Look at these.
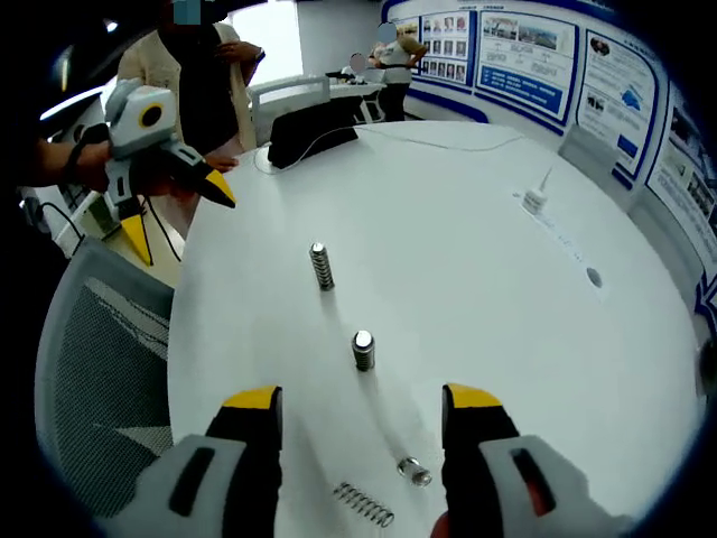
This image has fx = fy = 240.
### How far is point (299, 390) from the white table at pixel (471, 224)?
It's about 0.300 metres.

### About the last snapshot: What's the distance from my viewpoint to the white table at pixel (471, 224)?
0.308 metres, roughly.

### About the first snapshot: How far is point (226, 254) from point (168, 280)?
The distance is about 1.582 metres.

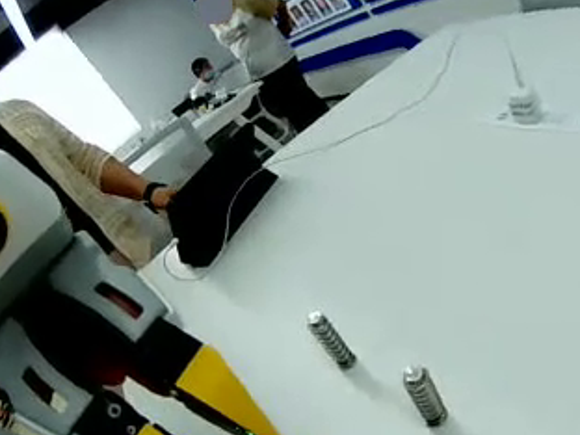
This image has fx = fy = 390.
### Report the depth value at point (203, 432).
I'd estimate 0.309 metres.

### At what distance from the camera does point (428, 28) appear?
Approximately 2.359 metres.

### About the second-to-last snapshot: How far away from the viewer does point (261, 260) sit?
0.279 metres.

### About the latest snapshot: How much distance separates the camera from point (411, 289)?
The camera is 0.324 metres from point (411, 289).

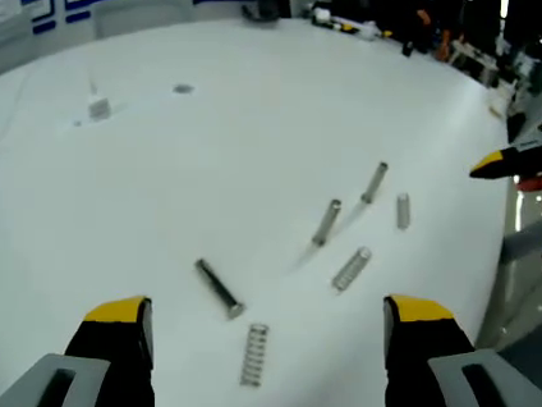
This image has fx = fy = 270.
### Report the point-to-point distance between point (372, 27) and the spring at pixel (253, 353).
Close to 1.466 metres.

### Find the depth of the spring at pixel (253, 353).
The spring at pixel (253, 353) sits about 0.196 metres away.

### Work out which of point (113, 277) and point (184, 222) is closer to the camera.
Point (113, 277) is in front.

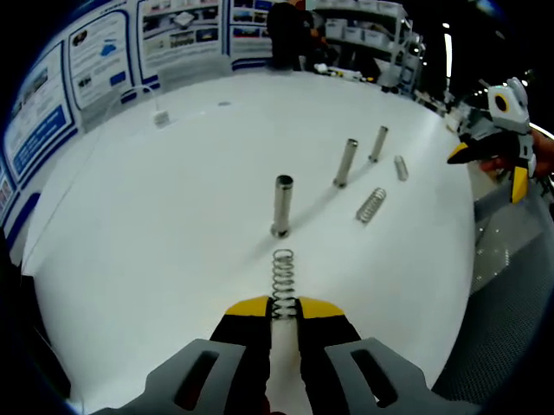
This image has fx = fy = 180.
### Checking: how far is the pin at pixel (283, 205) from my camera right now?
The camera is 0.127 metres from the pin at pixel (283, 205).

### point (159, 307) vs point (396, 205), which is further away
Looks like point (396, 205).

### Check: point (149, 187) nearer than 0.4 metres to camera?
Yes.

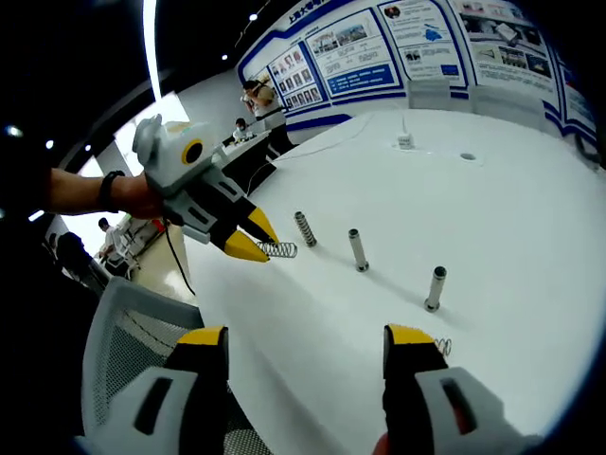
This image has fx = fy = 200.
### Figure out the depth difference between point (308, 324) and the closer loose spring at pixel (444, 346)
0.080 metres.

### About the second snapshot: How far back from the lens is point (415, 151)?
I'd say 0.515 metres.

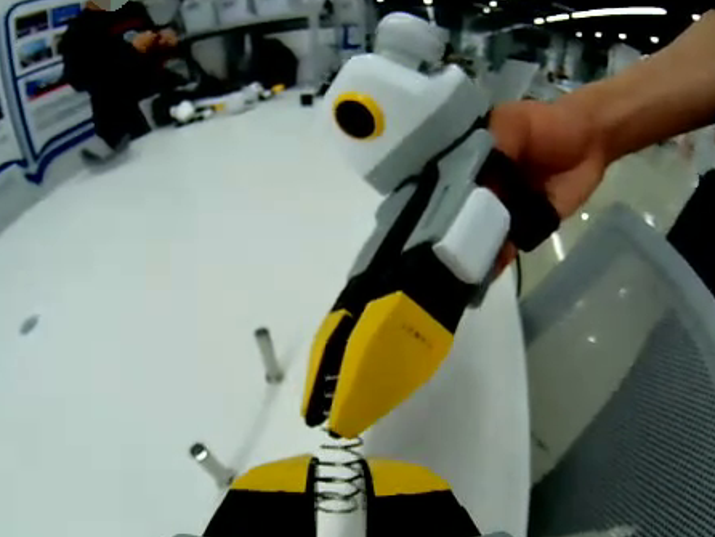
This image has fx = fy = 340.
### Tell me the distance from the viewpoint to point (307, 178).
Approximately 0.598 metres.

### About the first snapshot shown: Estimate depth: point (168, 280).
1.291 metres, roughly.

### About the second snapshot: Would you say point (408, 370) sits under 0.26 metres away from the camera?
Yes.

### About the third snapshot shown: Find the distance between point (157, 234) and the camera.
Roughly 0.256 metres from the viewpoint.

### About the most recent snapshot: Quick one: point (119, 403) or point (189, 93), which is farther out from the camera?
I'd go with point (189, 93).

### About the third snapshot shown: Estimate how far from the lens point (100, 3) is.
The depth is 0.613 metres.

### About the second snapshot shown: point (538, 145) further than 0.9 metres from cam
No.

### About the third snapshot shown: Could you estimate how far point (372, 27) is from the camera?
That's 1.109 metres.

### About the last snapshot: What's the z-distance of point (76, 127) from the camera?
1.551 metres or so.

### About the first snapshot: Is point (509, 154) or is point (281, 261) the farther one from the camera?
I'd go with point (509, 154).

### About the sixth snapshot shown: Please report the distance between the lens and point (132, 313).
I'd say 0.326 metres.

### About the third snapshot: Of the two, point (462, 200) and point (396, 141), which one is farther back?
The farther one is point (396, 141).

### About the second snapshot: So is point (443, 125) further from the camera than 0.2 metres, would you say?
Yes.

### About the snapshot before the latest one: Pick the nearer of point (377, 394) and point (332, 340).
Point (377, 394) is in front.

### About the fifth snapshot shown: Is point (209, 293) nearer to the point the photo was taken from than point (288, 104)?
Yes.

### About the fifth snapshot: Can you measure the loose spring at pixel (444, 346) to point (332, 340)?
Just about 0.113 metres.

